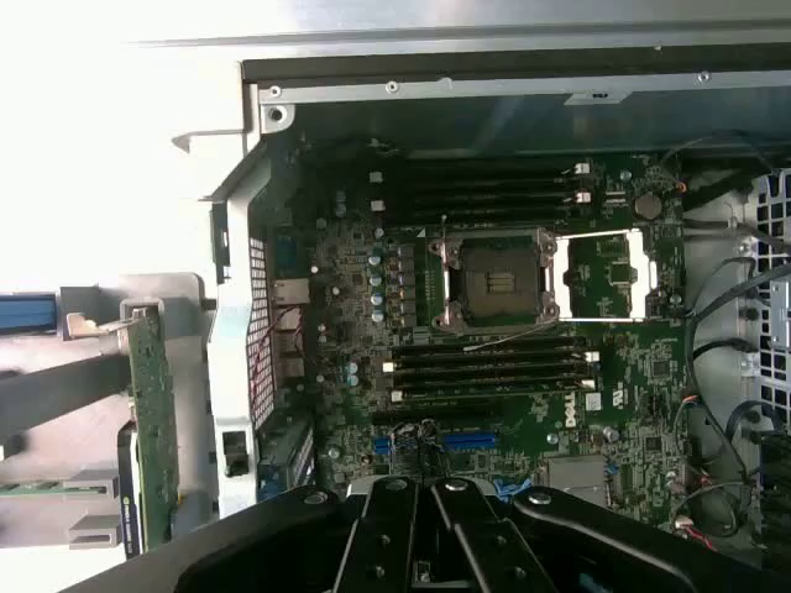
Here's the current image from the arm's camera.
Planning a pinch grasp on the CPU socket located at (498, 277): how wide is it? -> ~80 mm
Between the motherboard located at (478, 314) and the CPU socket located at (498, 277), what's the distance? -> ~31 mm
